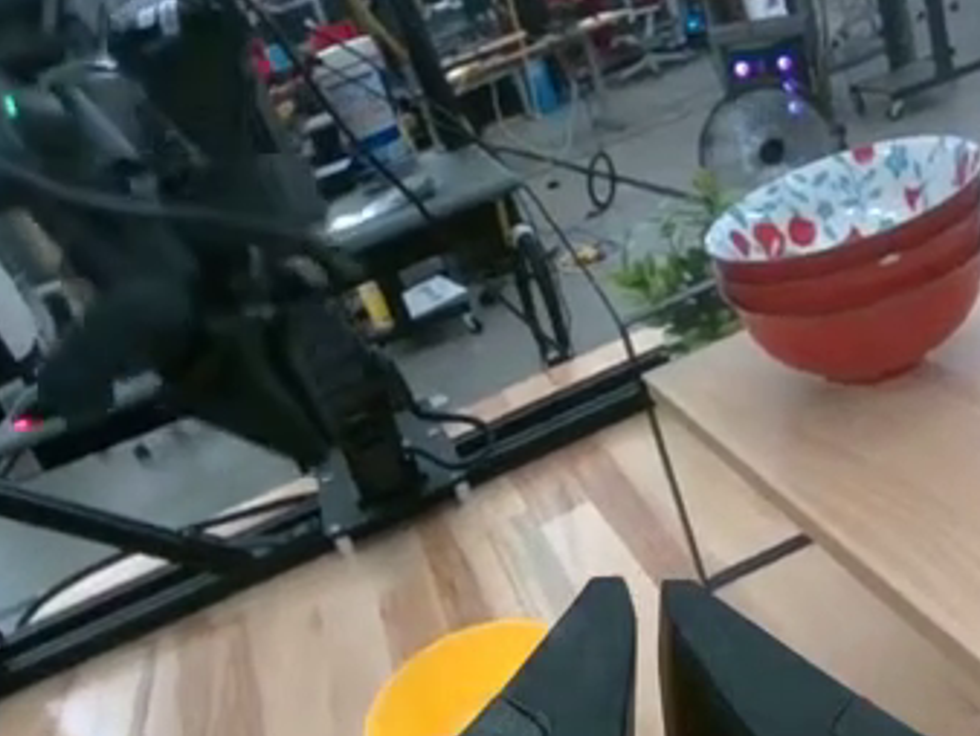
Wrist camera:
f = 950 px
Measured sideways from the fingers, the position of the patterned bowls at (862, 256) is 10.8 cm right.
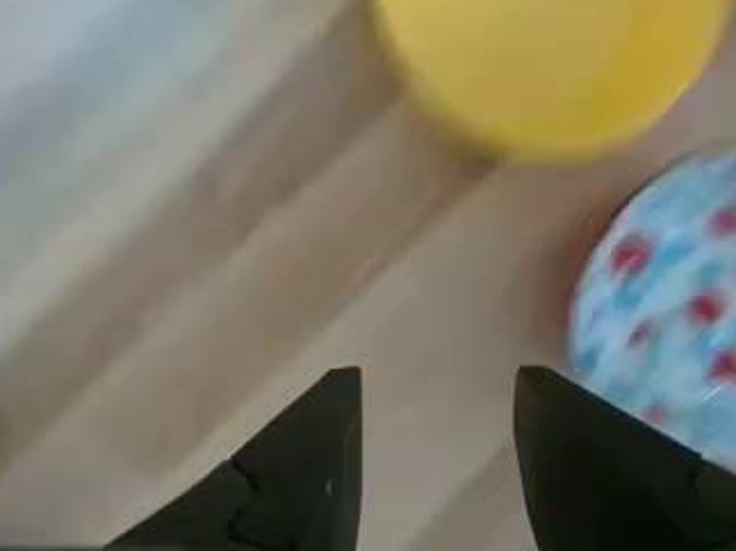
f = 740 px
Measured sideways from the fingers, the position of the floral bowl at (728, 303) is 11.5 cm right.
